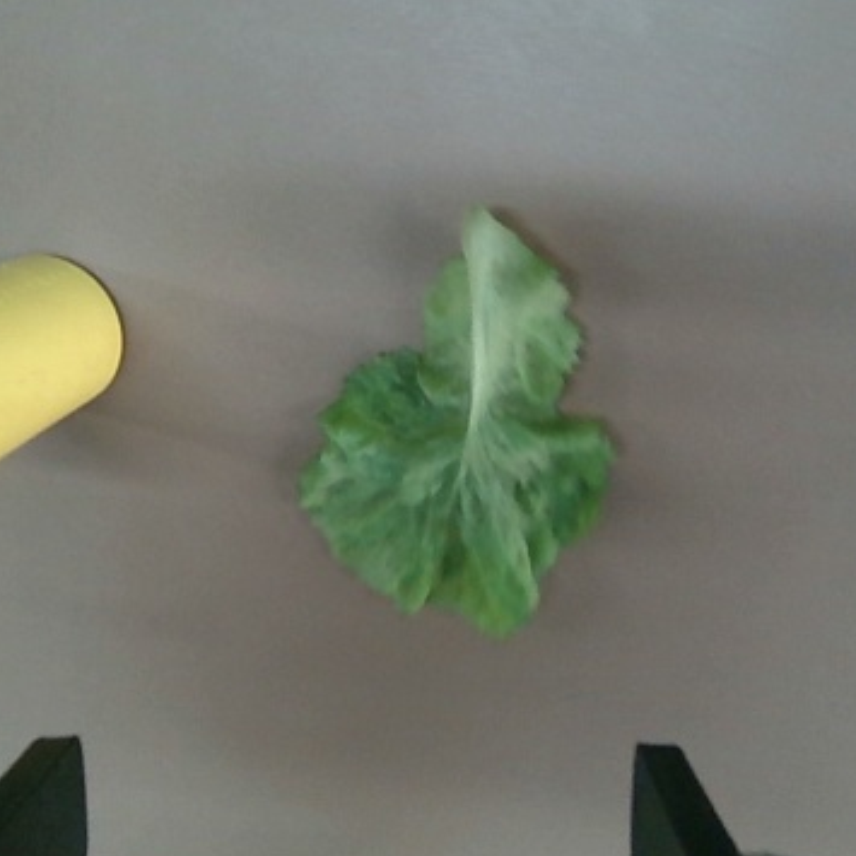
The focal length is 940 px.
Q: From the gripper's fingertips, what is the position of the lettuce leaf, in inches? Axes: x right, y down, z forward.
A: [0.7, -1.4, 8.2]
